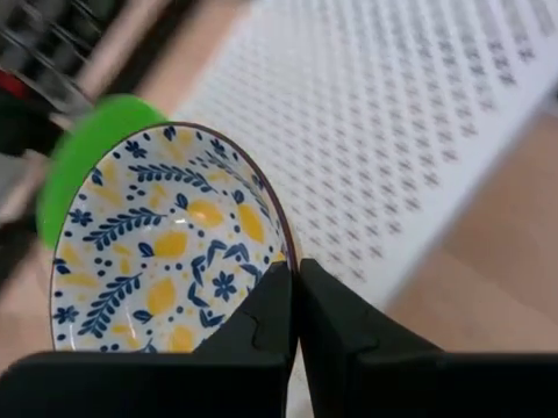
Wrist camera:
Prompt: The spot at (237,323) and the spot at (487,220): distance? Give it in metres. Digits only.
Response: 0.314

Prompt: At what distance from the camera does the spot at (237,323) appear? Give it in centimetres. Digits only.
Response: 6.7

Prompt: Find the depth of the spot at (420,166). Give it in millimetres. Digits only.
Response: 211

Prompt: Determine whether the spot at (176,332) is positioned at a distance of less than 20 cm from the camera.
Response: Yes.

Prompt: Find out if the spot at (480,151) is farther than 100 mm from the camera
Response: Yes.

